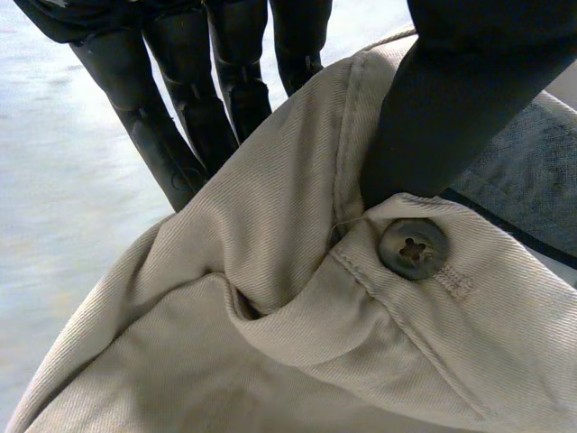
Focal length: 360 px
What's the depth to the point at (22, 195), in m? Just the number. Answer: 0.509
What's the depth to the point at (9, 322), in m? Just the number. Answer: 0.459
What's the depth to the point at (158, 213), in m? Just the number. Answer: 0.560
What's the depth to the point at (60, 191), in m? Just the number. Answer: 0.526
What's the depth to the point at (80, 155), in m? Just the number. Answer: 0.551
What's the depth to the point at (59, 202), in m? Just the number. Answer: 0.521
